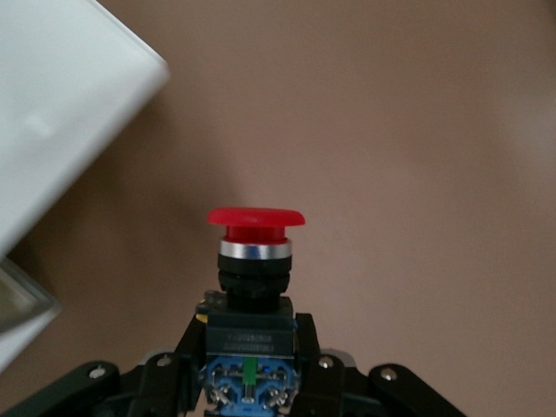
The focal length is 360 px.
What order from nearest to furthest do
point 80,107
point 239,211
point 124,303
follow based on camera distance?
point 239,211
point 80,107
point 124,303

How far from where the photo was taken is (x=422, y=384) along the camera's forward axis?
0.105 meters

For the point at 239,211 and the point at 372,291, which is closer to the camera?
the point at 239,211

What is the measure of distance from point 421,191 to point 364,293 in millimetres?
120

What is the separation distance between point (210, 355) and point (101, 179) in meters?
0.272

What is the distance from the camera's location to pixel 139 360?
35.0cm

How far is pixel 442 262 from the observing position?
366 mm

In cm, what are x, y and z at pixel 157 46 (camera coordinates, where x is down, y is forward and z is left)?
(-16.0, 35.0, 12.0)

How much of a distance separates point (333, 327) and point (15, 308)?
0.960 ft

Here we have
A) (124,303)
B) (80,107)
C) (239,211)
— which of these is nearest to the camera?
(239,211)

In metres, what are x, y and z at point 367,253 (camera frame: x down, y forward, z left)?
(0.045, 0.362, -0.091)

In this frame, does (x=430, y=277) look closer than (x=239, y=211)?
No

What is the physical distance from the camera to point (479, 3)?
1.208 feet

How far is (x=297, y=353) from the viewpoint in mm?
129

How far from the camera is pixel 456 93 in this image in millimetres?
367

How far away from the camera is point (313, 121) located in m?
0.359

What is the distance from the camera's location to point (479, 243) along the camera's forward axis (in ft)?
1.207

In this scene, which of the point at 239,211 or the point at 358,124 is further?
the point at 358,124

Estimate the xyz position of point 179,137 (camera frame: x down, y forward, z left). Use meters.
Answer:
(-0.070, 0.351, 0.097)

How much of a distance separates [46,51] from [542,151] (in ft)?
1.472

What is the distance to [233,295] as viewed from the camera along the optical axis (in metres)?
0.139

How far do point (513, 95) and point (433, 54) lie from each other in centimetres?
9.5

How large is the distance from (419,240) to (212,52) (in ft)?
0.926
